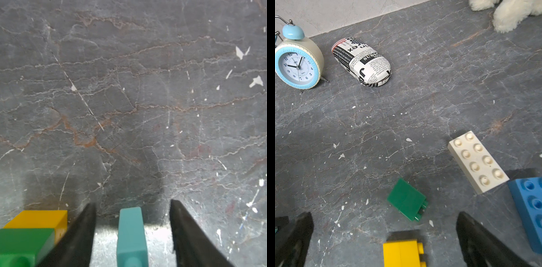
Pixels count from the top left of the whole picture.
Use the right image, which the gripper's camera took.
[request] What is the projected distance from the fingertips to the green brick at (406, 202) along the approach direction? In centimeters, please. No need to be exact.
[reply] ~6 cm
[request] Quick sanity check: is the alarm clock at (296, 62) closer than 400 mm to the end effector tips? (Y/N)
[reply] Y
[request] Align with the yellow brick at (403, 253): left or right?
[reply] right
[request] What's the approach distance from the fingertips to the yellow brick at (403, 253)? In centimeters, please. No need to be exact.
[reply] ~3 cm
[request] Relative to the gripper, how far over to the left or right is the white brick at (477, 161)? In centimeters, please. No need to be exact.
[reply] right 11 cm
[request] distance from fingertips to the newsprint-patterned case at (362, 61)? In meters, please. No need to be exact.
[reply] ~0.25 m
